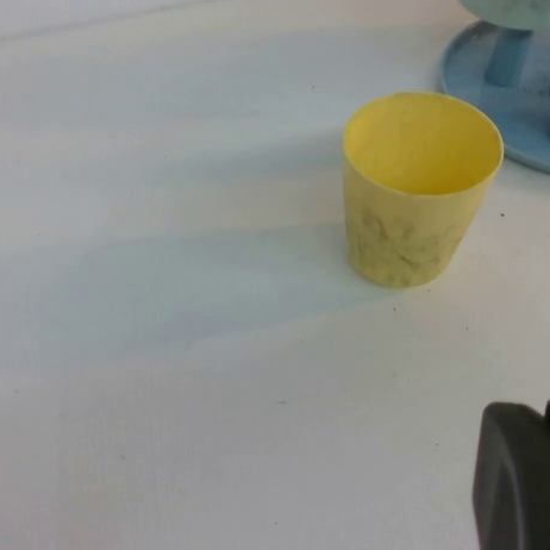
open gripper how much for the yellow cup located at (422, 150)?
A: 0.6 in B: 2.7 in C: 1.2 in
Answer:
B: 2.7 in
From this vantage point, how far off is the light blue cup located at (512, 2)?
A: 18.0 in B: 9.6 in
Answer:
A: 18.0 in
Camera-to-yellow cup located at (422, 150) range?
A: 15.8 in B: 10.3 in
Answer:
A: 15.8 in
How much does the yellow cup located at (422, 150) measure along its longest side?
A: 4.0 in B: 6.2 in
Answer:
A: 4.0 in
